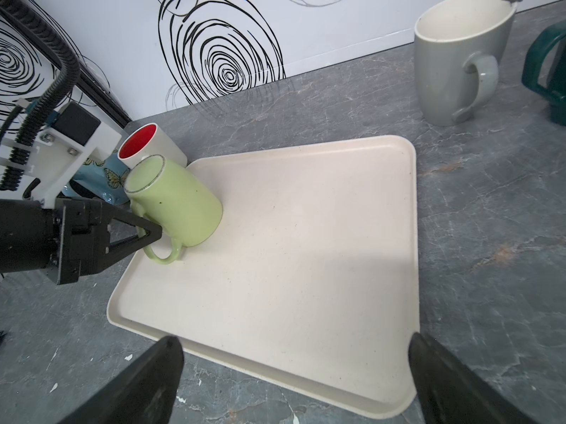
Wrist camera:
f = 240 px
**Is the spot at pixel [450, 319] at less than 13 cm from the camera?
A) No B) Yes**
A)

**Checking: how far is the spot at pixel [141, 269] from my camera right now?
A) 21.9 cm B) 36.5 cm**
B)

**How far away does the spot at pixel [457, 183] sit from the point where this was shot?
A) 4.8 cm B) 14.0 cm C) 8.2 cm D) 23.8 cm**
D)

**Camera-to-spot at pixel [532, 253] range?
A) 185.3 cm B) 18.3 cm C) 39.6 cm D) 85.6 cm**
B)

**depth check: the spot at pixel [36, 88] vs the spot at pixel [484, 33], which is farther
A) the spot at pixel [36, 88] B) the spot at pixel [484, 33]**
A)

**Does the spot at pixel [57, 231] fall at a range of less than 10 cm from the camera?
A) Yes B) No**
B)

